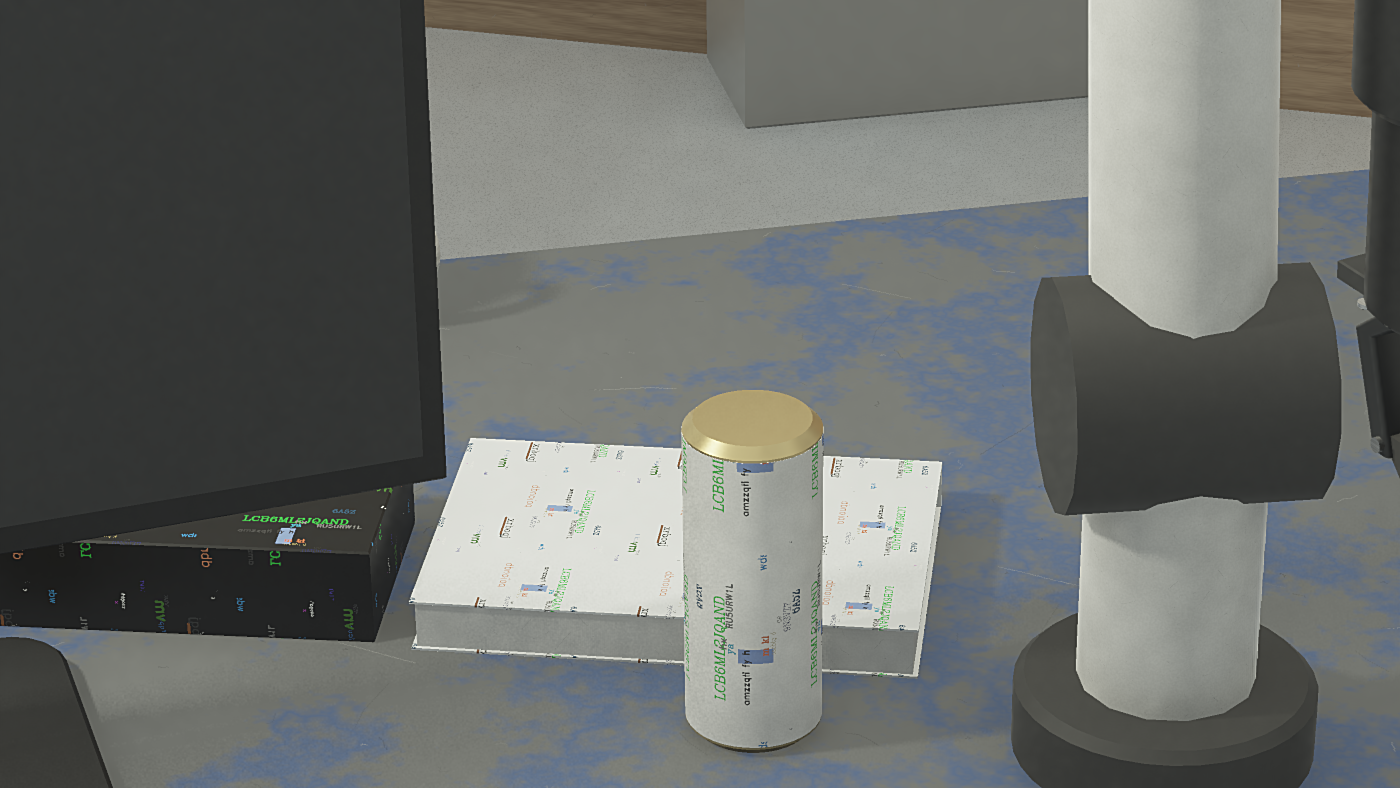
At what distance from the camera does the book at pixel 617,557 appear? Tell me briefly.
Answer:
About 1.52 m from the camera.
At what distance from the camera does the can at pixel 752,569 appear? Tell me briefly.
Answer:
About 1.39 m from the camera.
At what distance from the camera does point 1273,521 appear? Tell me briefly.
Answer:
About 1.58 m from the camera.
At what distance from the camera does point 425,424 appear? Tell me briefly.
Answer:
About 1.41 m from the camera.
At what distance from the camera does point 301,718 appear? Tell me briefly.
Answer:
About 1.45 m from the camera.
